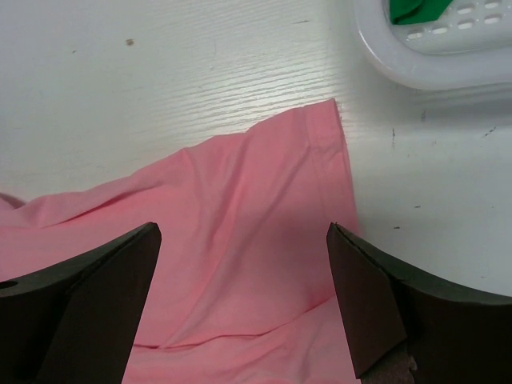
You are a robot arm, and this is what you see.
Query: one word, left or right: which side of the wrinkled pink cloth near x=242, y=311 is the white lattice basket near x=475, y=35 on in the picture?
Result: Right.
Query: To bring the wrinkled pink cloth near x=242, y=311 over to the white lattice basket near x=475, y=35, does the robot need to move it down or up in the image?
Result: Up.
